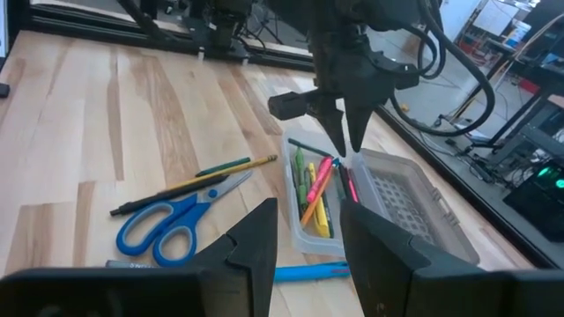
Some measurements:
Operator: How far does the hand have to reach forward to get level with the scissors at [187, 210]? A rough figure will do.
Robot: Approximately 18 cm.
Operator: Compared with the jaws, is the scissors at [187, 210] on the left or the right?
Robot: Left.
